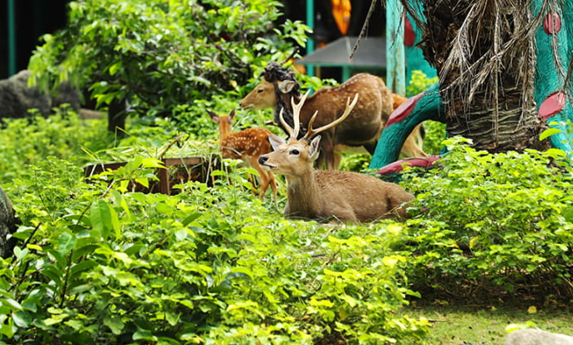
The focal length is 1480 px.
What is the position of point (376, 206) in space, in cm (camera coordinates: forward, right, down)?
(1221, 74, 28)

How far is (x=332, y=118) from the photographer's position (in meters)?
14.9

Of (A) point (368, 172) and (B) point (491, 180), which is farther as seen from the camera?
(A) point (368, 172)

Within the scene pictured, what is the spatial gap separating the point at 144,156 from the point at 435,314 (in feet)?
18.9

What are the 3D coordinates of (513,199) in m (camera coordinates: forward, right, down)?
(8.29, 1.27, 0.15)

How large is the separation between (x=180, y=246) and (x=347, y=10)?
2834 cm

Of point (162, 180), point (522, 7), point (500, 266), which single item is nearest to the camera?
point (500, 266)

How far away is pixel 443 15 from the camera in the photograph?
38.4ft

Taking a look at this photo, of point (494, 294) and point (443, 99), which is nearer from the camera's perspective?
point (494, 294)

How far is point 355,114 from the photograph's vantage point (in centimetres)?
1503

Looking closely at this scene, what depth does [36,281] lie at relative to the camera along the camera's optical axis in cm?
671

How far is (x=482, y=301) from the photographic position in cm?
875

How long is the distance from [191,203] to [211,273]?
6.48ft

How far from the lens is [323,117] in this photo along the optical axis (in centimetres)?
1487

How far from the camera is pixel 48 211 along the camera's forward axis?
8.64m

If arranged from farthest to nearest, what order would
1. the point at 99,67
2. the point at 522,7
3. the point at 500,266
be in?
the point at 99,67 > the point at 522,7 > the point at 500,266

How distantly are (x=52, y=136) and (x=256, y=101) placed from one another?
525 inches

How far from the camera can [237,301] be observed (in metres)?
6.72

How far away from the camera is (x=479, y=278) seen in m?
8.90

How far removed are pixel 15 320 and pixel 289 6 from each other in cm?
2907

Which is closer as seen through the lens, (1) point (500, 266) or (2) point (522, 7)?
(1) point (500, 266)

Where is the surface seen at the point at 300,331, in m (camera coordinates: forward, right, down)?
(6.61, 0.06, 0.71)

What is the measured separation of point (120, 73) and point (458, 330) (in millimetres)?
14928
